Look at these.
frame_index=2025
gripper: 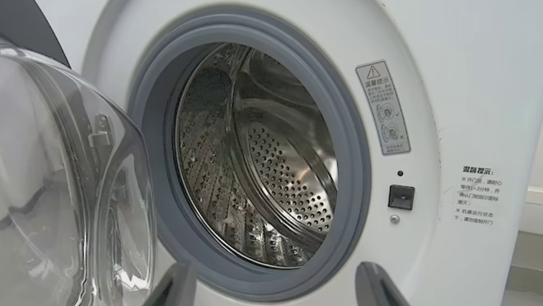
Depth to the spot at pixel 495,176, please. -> Looks like 313 millimeters.
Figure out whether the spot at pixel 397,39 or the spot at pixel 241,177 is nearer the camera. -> the spot at pixel 397,39
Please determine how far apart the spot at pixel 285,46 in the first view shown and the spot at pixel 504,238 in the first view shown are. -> The distance is about 253 millimeters.
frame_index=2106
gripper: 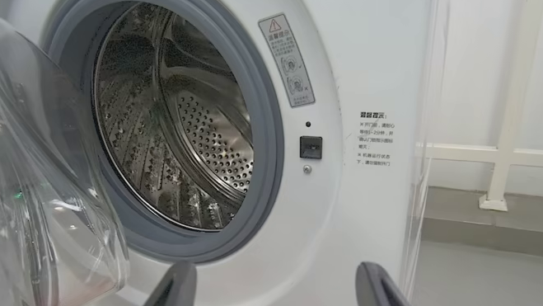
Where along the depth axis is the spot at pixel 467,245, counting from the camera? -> It's 1094 millimeters away.
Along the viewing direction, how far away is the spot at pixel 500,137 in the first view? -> It's roughly 306 millimeters from the lens.
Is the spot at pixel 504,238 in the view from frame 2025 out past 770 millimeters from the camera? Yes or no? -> no
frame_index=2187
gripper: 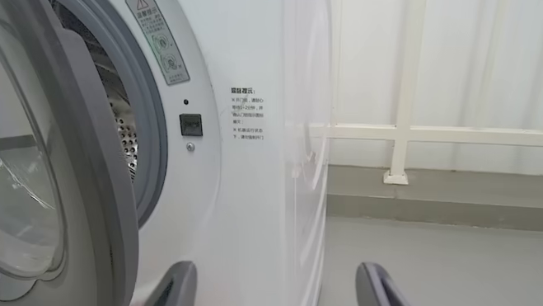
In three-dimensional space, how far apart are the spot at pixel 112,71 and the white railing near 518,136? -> I'd say 1112 millimeters.
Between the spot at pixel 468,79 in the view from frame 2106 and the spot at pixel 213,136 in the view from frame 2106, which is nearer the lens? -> Going with the spot at pixel 213,136 in the view from frame 2106.
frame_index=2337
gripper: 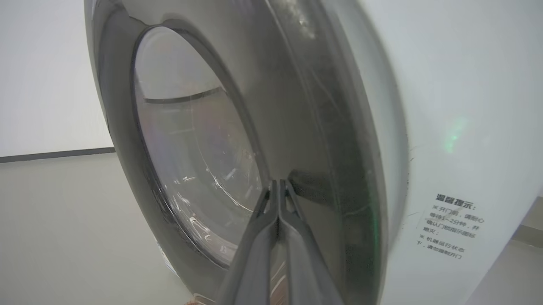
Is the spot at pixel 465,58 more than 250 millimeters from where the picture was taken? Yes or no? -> no
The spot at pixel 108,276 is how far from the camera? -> 613 millimeters.
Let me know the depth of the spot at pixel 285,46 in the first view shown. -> Depth: 393 millimeters.
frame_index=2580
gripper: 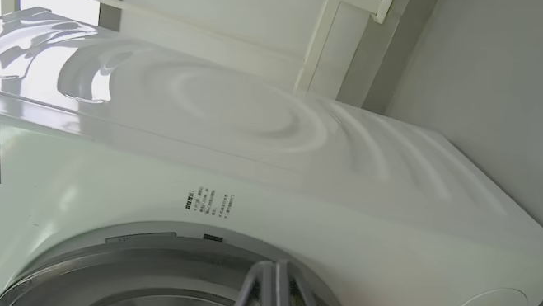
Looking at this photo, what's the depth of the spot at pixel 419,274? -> Its depth is about 463 millimeters.
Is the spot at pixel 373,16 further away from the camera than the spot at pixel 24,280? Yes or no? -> yes
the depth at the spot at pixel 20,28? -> Its depth is about 604 millimeters.
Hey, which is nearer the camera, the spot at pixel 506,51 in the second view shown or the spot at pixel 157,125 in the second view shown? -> The spot at pixel 157,125 in the second view shown is in front.
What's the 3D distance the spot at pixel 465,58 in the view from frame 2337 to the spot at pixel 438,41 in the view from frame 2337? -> 17 millimeters or so.
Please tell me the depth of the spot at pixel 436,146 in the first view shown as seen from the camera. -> I'd say 337 millimeters.
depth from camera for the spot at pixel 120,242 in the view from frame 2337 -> Roughly 736 millimeters from the viewpoint.
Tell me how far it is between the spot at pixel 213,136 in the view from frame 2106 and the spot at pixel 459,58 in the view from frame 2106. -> Looks like 725 millimeters.
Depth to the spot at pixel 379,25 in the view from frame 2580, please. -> Looks like 1190 millimeters.
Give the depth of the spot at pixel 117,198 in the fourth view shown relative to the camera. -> Somewhere near 965 millimeters.
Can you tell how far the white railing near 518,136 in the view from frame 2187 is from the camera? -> Depth: 1135 millimeters.
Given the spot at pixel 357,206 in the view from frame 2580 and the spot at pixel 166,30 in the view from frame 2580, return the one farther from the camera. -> The spot at pixel 166,30 in the view from frame 2580, by depth.
